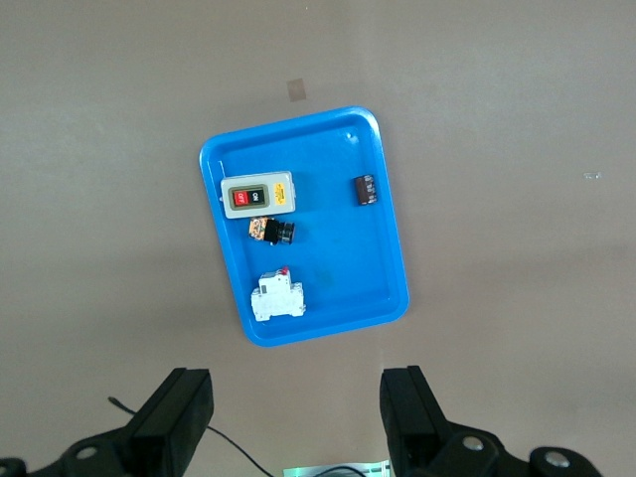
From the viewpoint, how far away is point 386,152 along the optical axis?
587 mm

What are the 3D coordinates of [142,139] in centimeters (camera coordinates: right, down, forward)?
(-26.8, -15.5, 57.5)

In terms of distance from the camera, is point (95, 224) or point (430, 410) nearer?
point (430, 410)

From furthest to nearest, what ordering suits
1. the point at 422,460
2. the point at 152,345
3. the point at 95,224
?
the point at 152,345 → the point at 95,224 → the point at 422,460

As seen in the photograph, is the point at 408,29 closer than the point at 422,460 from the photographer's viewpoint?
No

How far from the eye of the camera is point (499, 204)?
23.84 inches

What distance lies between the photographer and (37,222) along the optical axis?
59.5 centimetres

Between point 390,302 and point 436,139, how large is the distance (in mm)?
263

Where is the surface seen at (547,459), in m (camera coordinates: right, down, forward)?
(0.068, 0.065, 0.115)

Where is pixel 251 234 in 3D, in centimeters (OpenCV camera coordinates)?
(-10.3, -1.3, 57.6)

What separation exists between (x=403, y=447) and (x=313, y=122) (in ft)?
1.60

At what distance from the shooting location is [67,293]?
0.62 m

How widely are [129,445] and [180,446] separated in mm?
22

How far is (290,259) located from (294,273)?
0.02m

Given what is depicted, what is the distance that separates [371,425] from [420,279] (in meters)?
0.28

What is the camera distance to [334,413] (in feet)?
2.19

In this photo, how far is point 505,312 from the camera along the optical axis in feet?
2.10

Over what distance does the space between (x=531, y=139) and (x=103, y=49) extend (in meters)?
0.65

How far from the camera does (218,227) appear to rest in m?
0.57

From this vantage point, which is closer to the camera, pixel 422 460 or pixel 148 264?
pixel 422 460

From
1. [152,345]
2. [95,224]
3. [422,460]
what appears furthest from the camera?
[152,345]

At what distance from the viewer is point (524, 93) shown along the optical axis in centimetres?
57.4

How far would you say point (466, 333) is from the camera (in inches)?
25.42
